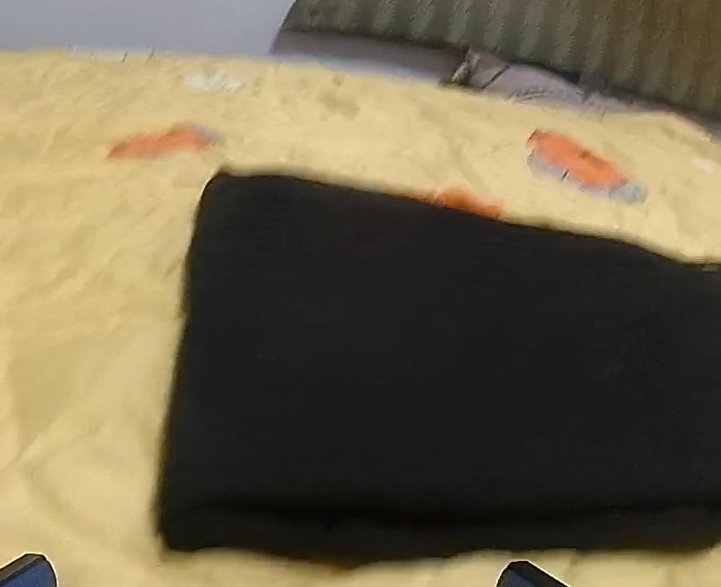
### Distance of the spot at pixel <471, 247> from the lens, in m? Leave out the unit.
0.293

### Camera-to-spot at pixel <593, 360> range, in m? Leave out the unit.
0.235

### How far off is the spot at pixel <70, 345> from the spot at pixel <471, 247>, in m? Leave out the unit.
0.168

